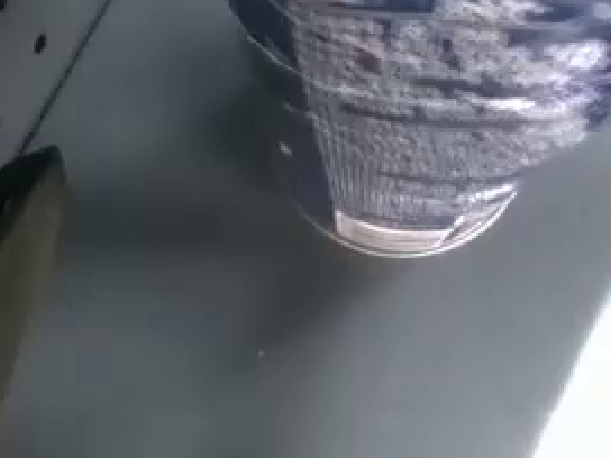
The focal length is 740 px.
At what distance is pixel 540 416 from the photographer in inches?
7.38

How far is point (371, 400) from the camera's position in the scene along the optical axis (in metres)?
0.19

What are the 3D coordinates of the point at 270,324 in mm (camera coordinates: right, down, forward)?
(-9, 25, 191)

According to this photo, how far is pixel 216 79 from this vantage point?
20.7cm

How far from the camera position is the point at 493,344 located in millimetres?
192

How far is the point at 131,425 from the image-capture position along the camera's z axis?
18.3cm

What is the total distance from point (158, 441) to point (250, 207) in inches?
2.52

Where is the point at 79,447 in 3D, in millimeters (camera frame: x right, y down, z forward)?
(-56, 54, 182)

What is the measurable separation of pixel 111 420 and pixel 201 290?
39mm

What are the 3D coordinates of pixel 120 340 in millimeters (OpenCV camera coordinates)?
(-47, 28, 187)

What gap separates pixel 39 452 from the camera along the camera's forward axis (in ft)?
0.59

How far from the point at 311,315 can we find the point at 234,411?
31 mm

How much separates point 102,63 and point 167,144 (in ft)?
0.10

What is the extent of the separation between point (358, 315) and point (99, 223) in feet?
0.24

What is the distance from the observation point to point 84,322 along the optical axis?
0.19m

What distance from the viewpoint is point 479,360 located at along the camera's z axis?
0.19 meters

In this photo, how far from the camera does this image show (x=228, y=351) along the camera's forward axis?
0.19 metres
